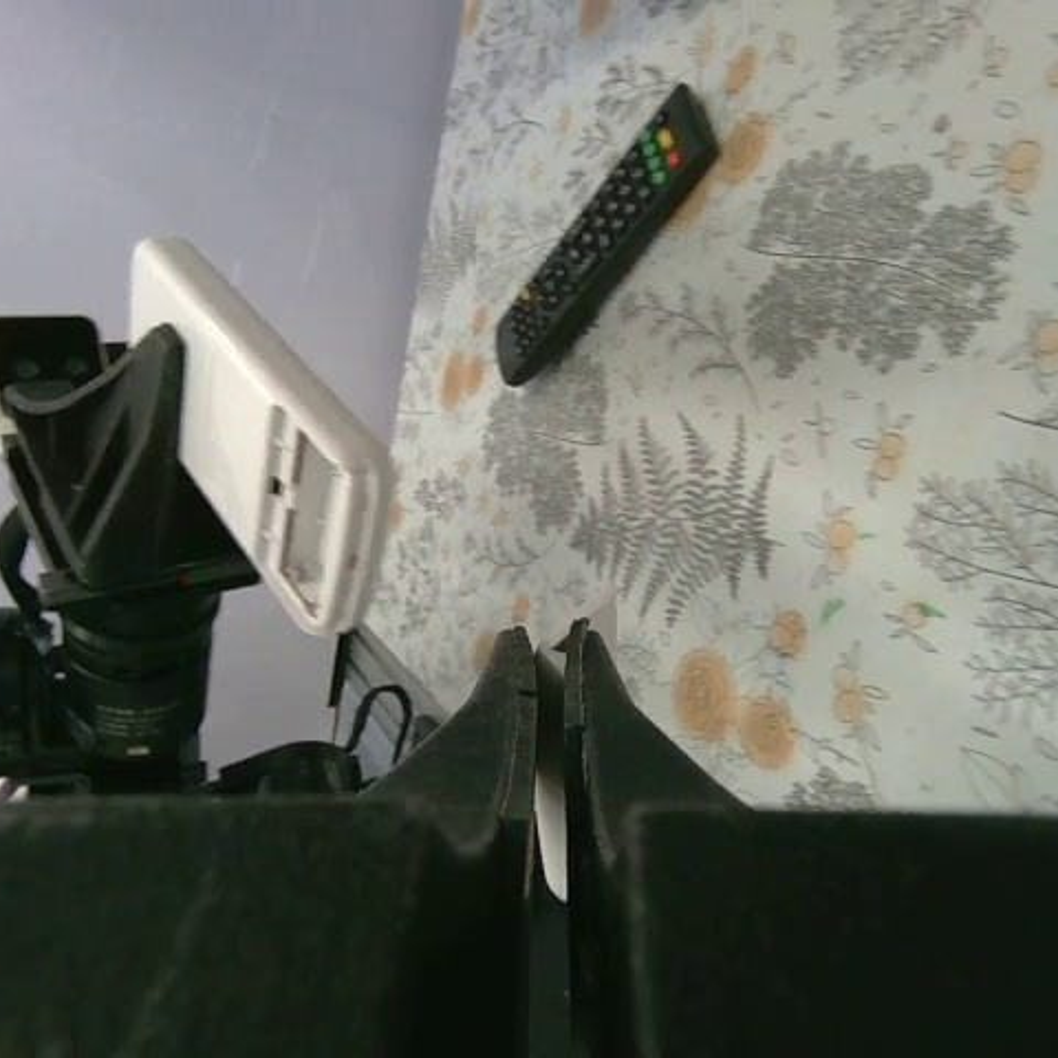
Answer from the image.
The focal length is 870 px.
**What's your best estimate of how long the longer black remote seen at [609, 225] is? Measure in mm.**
182 mm

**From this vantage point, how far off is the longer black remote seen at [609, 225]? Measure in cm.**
43.5 cm

